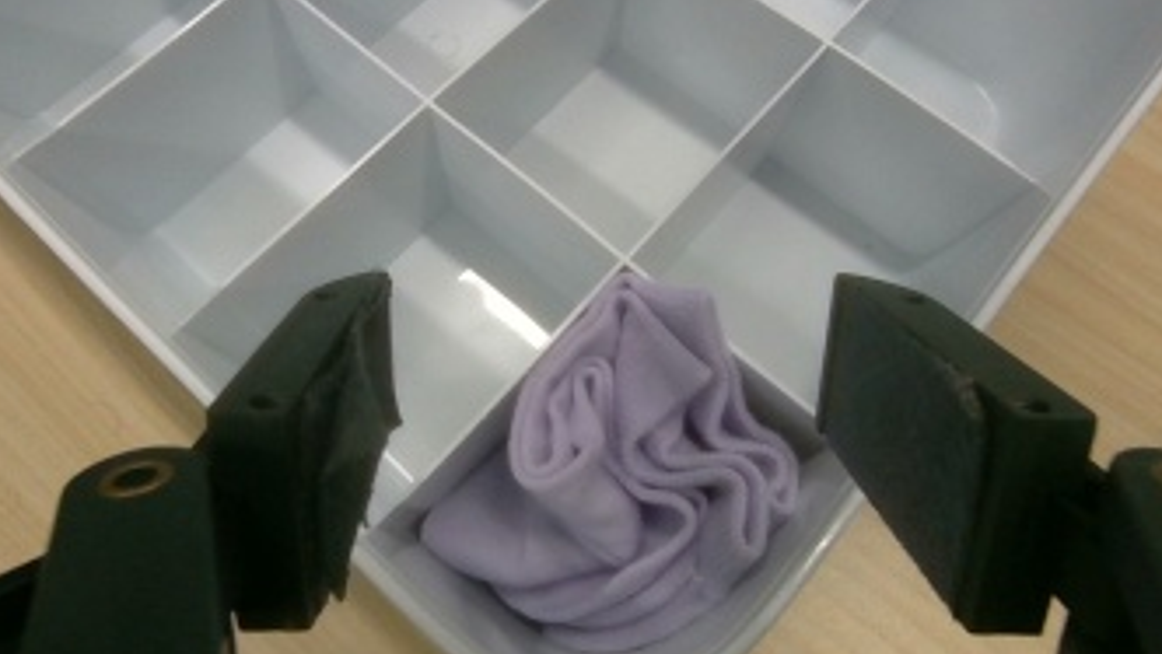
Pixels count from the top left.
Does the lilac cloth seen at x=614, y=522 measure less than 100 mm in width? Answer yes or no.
yes
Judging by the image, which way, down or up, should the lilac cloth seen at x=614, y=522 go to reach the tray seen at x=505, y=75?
up
